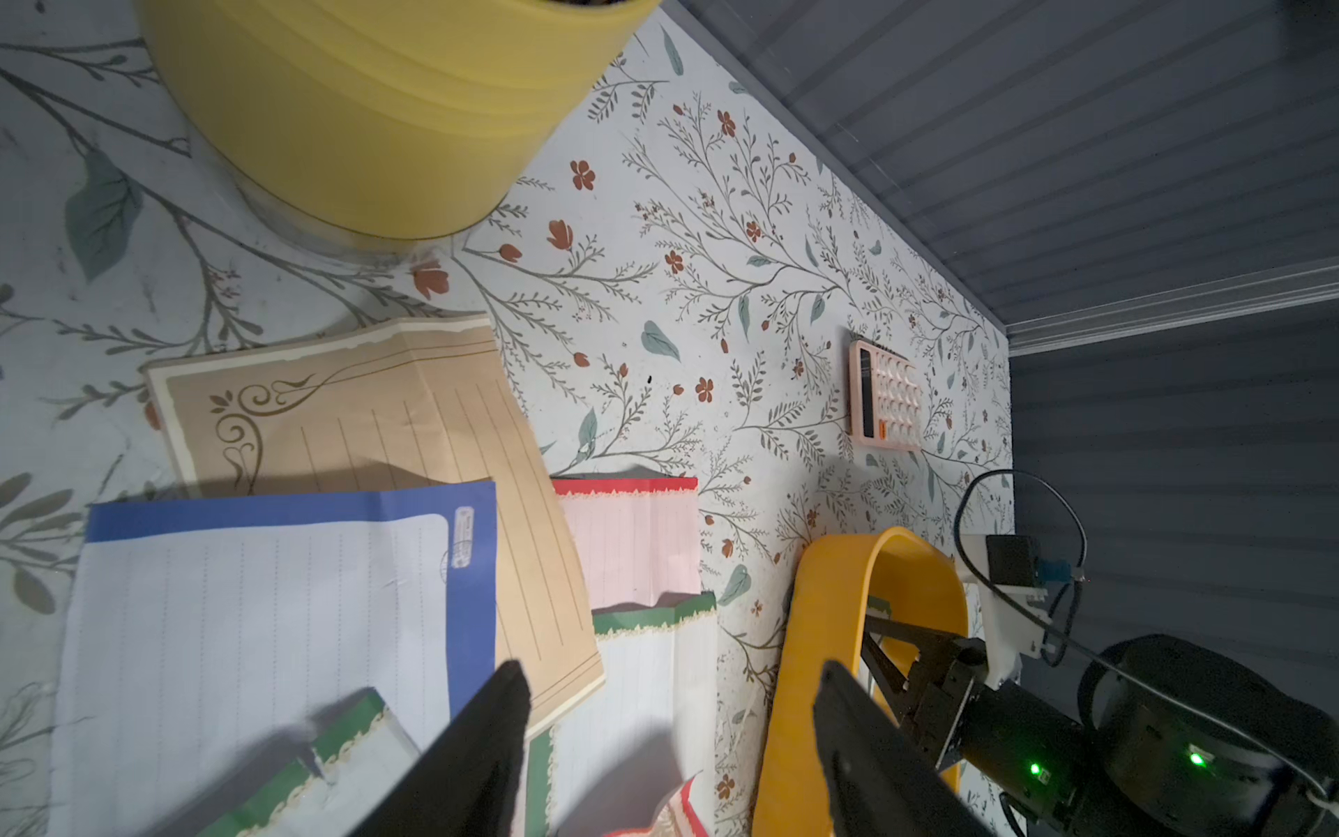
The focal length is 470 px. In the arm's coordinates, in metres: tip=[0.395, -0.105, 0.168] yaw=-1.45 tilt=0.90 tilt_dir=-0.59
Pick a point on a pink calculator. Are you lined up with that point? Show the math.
Pink calculator: pixel (886, 381)
Going straight down, the gripper lands at: (466, 590)
Offset right in the image ≈ 0.363 m
Offset up in the image ≈ 0.136 m
Image right, in the arm's axes = (cos(yaw), sin(yaw)) = (cos(-1.45), sin(-1.45)) = (0.121, -0.993)
Image up, in the arm's axes = (-sin(yaw), cos(yaw)) = (0.993, 0.121)
Move = offset right * image right + offset up * image up = 0.363 * (0.121, -0.993) + 0.136 * (0.993, 0.121) = (0.179, -0.344) m
Target = tip + move = (0.395, -0.105) + (0.179, -0.344) = (0.574, -0.449) m
Distance to move = sqrt(0.179^2 + (-0.344)^2) = 0.388 m
Lined up (within 0.02 m)? 0.388 >= 0.02, so no
